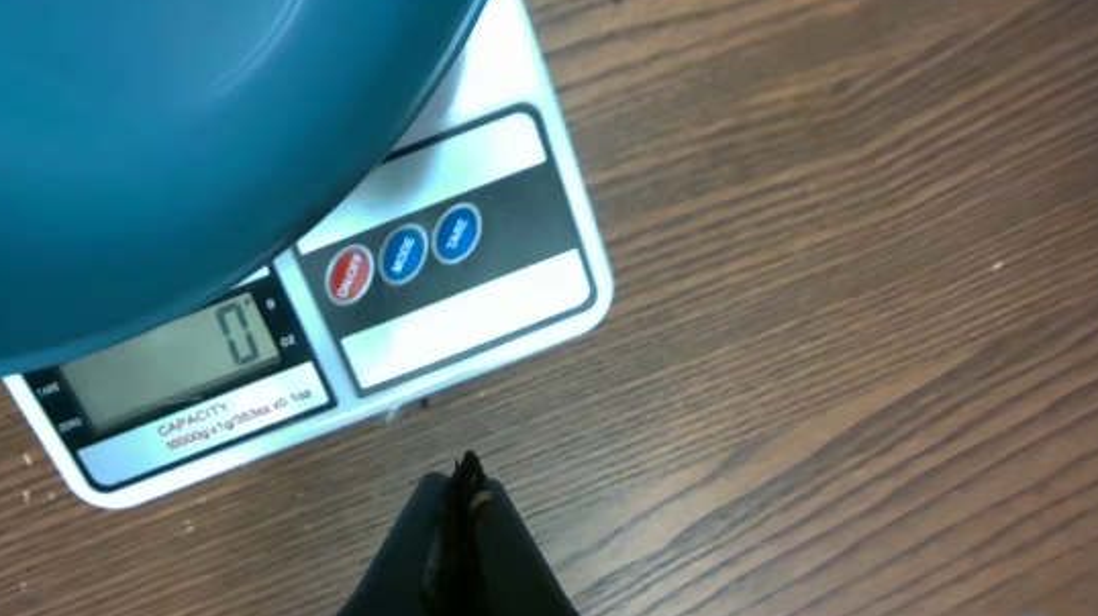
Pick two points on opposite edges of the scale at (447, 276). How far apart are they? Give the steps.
Physical span ≈ 15.3 cm
Opposite edges: (110, 506), (566, 134)
Span in the image = √((566 - 110)² + (506 - 134)²) = 588 px
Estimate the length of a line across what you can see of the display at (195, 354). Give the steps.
Physical span ≈ 5.1 cm
Opposite edges: (81, 402), (266, 326)
Span in the image = √((266 - 81)² + (402 - 326)²) = 200 px
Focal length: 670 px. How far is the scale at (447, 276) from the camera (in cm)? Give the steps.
Distance = focal length × physical span / span in the image = 670 × 15.3 / 588 = 17.4 cm
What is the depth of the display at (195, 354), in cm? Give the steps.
Distance = focal length × physical span / span in the image = 670 × 5.1 / 200 = 17.1 cm
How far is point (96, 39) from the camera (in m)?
0.142
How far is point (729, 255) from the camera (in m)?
0.191
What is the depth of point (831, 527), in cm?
20.3
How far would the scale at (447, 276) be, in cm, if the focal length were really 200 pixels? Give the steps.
Distance = focal length × physical span / span in the image = 200 × 15.3 / 588 = 5.2 cm
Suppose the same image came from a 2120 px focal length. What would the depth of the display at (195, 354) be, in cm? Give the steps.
Distance = focal length × physical span / span in the image = 2120 × 5.1 / 200 = 54.1 cm
